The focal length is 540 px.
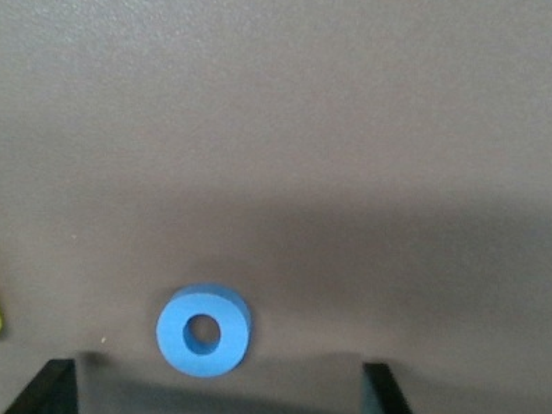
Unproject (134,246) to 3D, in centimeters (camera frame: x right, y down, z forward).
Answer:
(-4.0, 1.1, 15.1)

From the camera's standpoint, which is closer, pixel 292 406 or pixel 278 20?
pixel 278 20

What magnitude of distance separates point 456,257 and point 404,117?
0.134ft

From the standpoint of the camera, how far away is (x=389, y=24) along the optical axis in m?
0.138

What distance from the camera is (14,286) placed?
154mm

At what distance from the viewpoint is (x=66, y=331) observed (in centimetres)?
15.6

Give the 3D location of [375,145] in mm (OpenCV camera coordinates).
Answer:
(26, -16, 144)

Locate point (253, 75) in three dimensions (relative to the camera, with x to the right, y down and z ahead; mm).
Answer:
(-6, -35, 141)

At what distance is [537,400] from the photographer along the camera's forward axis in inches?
6.18

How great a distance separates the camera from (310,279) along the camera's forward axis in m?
0.152

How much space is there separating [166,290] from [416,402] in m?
0.078

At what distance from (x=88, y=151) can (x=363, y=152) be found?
0.075 m

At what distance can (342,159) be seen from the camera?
14.5 cm

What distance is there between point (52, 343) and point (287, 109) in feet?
0.315

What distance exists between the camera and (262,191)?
147 mm

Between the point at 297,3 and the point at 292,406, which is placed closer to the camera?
the point at 297,3

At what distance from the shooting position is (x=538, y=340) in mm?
154

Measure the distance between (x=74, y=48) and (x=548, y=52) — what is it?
0.124 meters

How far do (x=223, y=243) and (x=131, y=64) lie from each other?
54 millimetres

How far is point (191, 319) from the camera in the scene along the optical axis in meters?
0.153
